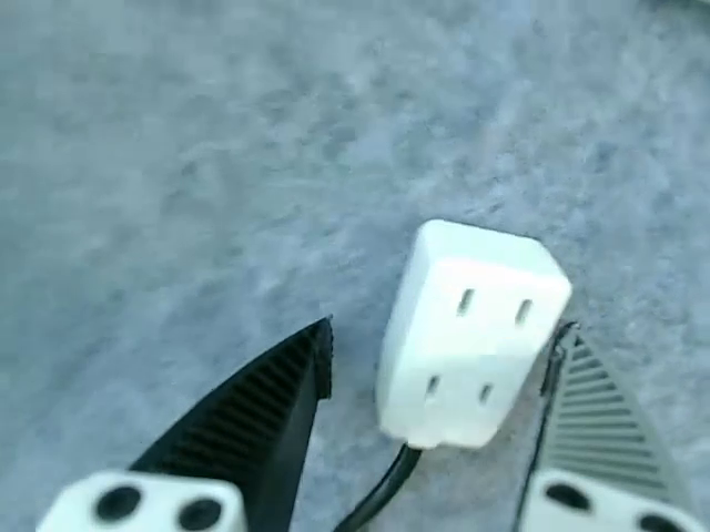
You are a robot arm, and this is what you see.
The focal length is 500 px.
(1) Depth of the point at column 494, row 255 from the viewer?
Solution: I'd say 10.1cm.
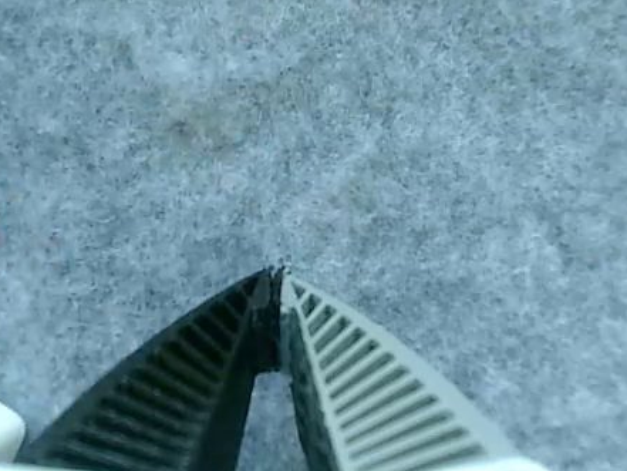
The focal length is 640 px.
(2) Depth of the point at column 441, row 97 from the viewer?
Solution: I'd say 12.3cm.
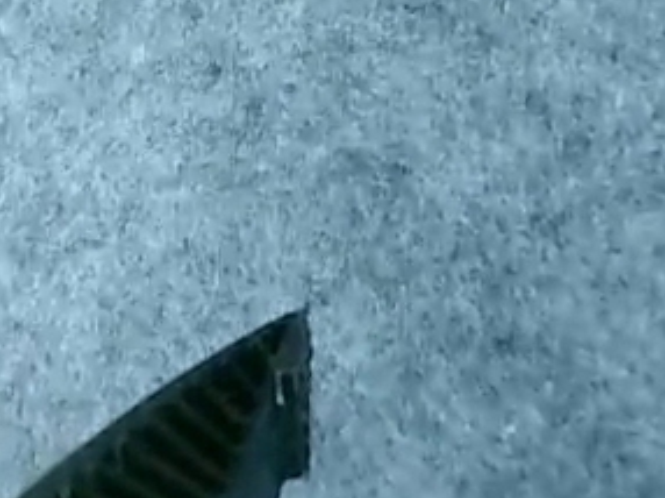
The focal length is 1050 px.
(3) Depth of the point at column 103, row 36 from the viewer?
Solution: I'd say 17.3cm.
